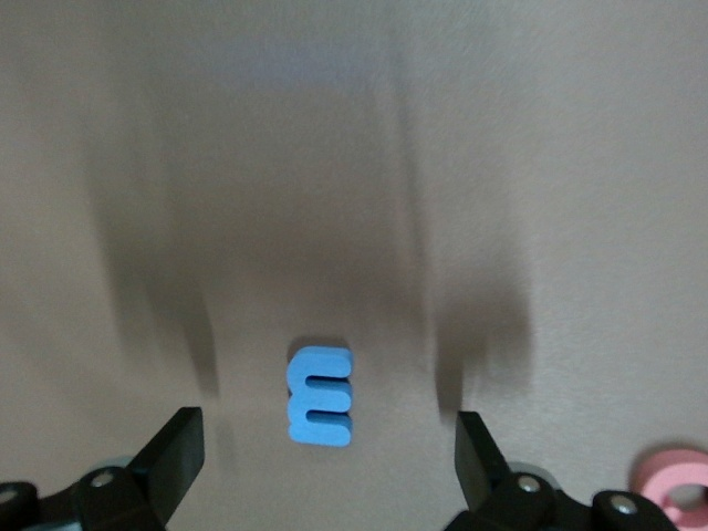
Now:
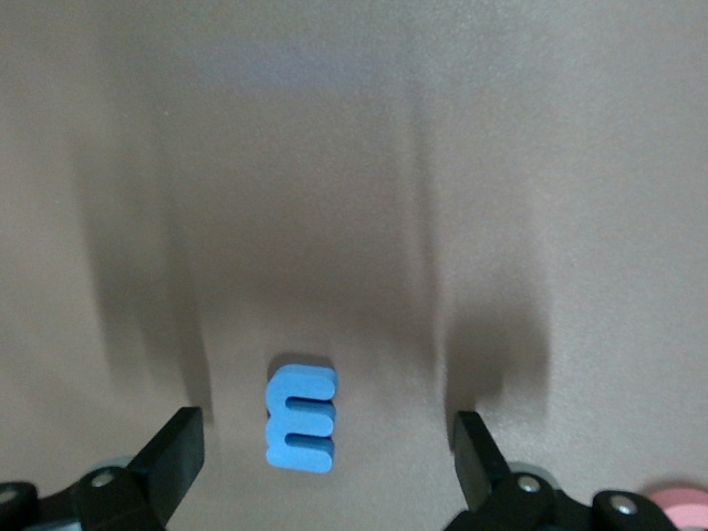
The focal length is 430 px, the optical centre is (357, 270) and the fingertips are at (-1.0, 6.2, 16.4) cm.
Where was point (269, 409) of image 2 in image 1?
[290, 388]
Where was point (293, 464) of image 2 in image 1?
[314, 439]
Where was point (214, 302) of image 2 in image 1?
[234, 290]
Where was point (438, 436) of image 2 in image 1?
[449, 409]
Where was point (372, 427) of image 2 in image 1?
[387, 402]
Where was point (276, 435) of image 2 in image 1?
[297, 412]
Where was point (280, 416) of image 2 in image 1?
[301, 394]
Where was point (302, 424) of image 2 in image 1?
[321, 401]
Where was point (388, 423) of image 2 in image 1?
[402, 397]
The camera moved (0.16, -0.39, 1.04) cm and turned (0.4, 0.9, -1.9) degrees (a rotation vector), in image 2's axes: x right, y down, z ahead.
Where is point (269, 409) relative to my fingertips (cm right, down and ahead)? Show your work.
Match in image 1: (290, 388)
Lens distortion: small
Without the rotation = (290, 388) rotated by (-0.4, -0.9, 1.9) degrees = (279, 389)
Disparity in y = 389 - 409 = -20 px
Pixels from centre = 389 - 270 = 119 px
Depth = (focal length · move down - pixels from centre · move ahead) / disparity = (430 · (-0.39) - 119 · 1.04) / (-20) = (-167.7 - 123.76) / (-20) = -291.46 / (-20) = 14.6 cm
Right of the camera = (x - centre x) · depth / focal length = (269 - 357) · 14.6 / 430 = -3.0 cm
Down from the camera = (y - centre y) · depth / focal length = (409 - 270) · 14.6 / 430 = 4.7 cm
Offset = (right, down, depth) - fingertips = (-3.0, 4.7, 14.6) - (-1.0, 6.2, 16.4) = (-2.0, -1.5, -1.8) cm
Would closing now pinch that exact spot? maybe
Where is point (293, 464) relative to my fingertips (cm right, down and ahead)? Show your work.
Match in image 1: (314, 439)
Lens distortion: small
Without the rotation = (314, 439) rotated by (-0.4, -0.9, 1.9) degrees = (301, 441)
Disparity in y = 441 - 464 = -23 px
Pixels from centre = 441 - 270 = 171 px
Depth = (focal length · move down - pixels from centre · move ahead) / disparity = (430 · (-0.39) - 171 · 1.04) / (-23) = (-167.7 - 177.84) / (-23) = -345.54 / (-23) = 15.0 cm
Right of the camera = (x - centre x) · depth / focal length = (293 - 357) · 15.0 / 430 = -2.2 cm
Down from the camera = (y - centre y) · depth / focal length = (464 - 270) · 15.0 / 430 = 6.8 cm
Offset = (right, down, depth) - fingertips = (-2.2, 6.8, 15.0) - (-1.0, 6.2, 16.4) = (-1.2, 0.6, -1.4) cm
Would closing now pinch that exact spot? yes
